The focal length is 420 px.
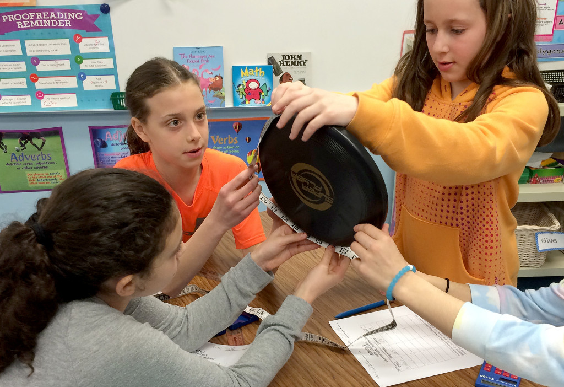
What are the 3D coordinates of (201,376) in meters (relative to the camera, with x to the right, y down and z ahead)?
(-0.15, 0.33, 0.77)

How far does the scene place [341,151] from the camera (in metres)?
0.73

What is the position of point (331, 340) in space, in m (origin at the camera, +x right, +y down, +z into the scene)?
(0.11, 0.34, 0.97)

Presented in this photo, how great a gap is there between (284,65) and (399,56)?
691mm

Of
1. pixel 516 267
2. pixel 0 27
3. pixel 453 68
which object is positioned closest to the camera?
pixel 453 68

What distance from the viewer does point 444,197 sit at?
1.07m

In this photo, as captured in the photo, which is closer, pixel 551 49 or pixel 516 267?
pixel 516 267

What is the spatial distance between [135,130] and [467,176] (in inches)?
46.5

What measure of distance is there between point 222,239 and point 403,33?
5.63ft

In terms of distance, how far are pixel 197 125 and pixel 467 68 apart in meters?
0.87

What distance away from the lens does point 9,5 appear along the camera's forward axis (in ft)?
7.18

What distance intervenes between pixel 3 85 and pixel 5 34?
269 millimetres

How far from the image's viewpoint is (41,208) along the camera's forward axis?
79 centimetres

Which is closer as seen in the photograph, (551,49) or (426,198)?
(426,198)

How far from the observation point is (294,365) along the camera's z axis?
2.98 ft

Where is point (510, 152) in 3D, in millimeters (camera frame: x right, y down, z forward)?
(441, -79, 812)

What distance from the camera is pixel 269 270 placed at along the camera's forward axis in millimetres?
1066

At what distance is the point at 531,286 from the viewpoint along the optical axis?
2.52 metres

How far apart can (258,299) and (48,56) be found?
1952mm

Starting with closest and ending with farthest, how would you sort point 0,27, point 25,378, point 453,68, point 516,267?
1. point 25,378
2. point 453,68
3. point 516,267
4. point 0,27

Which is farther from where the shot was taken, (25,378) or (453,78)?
(453,78)

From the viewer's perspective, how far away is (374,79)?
254cm

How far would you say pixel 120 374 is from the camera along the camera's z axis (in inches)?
27.6
